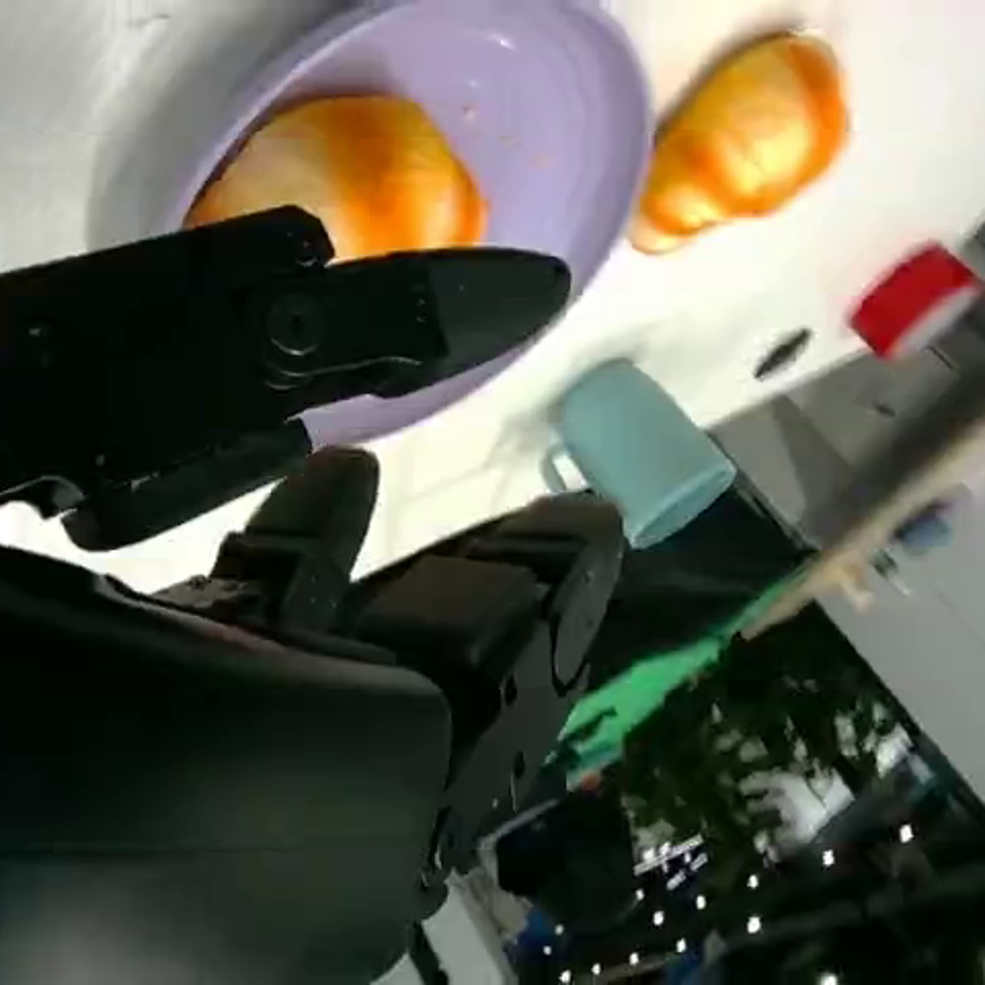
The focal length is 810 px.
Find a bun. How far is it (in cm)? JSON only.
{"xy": [347, 195], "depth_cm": 21.9}
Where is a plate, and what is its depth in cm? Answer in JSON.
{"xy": [571, 124], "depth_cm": 28.9}
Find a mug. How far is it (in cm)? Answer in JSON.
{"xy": [643, 454], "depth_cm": 46.6}
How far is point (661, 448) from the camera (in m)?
0.464
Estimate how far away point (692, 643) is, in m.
1.059
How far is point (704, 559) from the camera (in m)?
1.104
